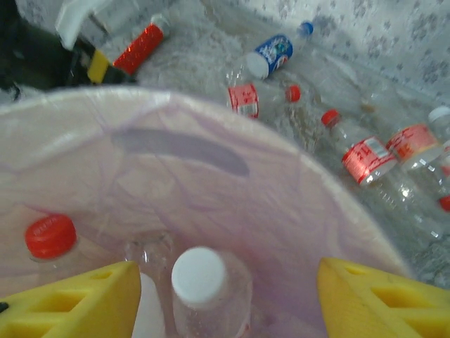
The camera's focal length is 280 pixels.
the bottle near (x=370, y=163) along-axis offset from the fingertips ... 28.3 centimetres
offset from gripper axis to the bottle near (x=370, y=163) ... right 20.5 centimetres and down 8.6 centimetres
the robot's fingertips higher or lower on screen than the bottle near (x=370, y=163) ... lower
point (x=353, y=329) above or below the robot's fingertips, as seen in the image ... below
